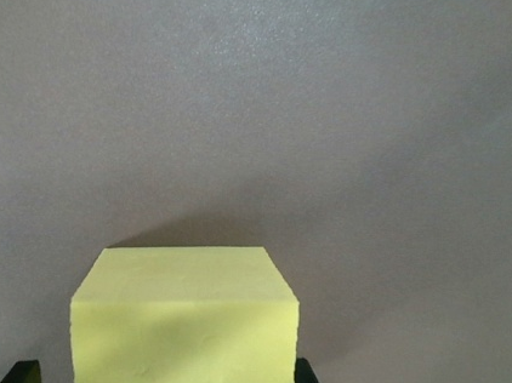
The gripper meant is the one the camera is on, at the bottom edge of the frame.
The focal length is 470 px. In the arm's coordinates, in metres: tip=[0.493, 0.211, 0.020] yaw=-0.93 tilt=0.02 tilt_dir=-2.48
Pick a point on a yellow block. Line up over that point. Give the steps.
Yellow block: at (183, 377)
Going straight down, the gripper lands at: (162, 372)
Offset right in the picture ≈ 0.008 m
Offset up in the picture ≈ 0.017 m
Picture right, in the arm's axes = (cos(yaw), sin(yaw)) = (cos(-0.93), sin(-0.93)) = (0.598, -0.802)
Picture up, in the arm's axes = (-sin(yaw), cos(yaw)) = (0.802, 0.598)
Move = offset right × picture right + offset up × picture up = 0.008 × (0.598, -0.802) + 0.017 × (0.802, 0.598) = (0.018, 0.004) m
Target = tip + move = (0.493, 0.211) + (0.018, 0.004) = (0.511, 0.215) m
Distance to move = √(0.018² + 0.004²) = 0.018 m
Already lined up (within 0.02 m)? 0.018 < 0.02, so yes
